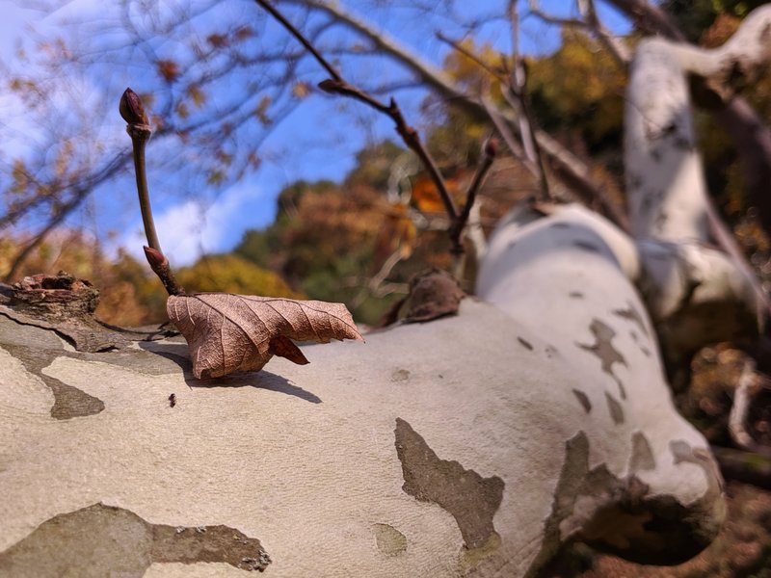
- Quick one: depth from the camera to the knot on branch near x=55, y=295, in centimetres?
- 17.4 centimetres
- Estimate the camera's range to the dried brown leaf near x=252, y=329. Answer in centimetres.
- 16.2 centimetres
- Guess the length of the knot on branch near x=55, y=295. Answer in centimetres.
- 2.4 centimetres
